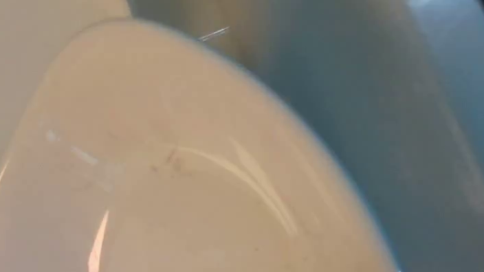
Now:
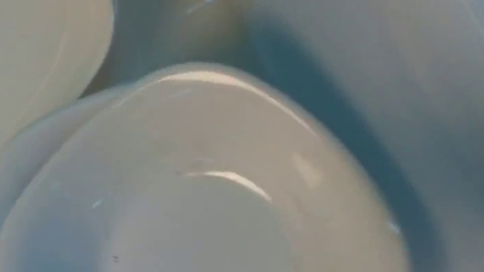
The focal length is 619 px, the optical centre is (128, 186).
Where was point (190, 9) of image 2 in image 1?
[199, 39]
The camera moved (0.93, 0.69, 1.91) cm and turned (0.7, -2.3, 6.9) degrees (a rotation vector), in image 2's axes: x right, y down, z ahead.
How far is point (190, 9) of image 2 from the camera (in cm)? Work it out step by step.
In image 1: (199, 39)
Lens distortion: small
Corrected for the turn = (199, 39) rotated by (-0.7, 2.3, -6.9) degrees = (206, 37)
Shift in y = 37 − 9 = 28 px
Pixels from centre = 37 − 186 = -149 px
Depth = (focal length × move down − pixels from centre × move ahead) / shift = (619 × 0.69 − (-149) × 1.91) / 28 = (427.11 − (-284.59)) / 28 = 711.7 / 28 = 25.4 cm
